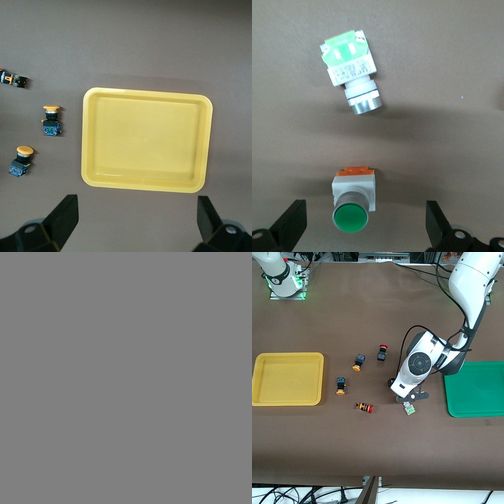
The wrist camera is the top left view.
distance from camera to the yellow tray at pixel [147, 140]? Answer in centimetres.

Around 56.1 cm.

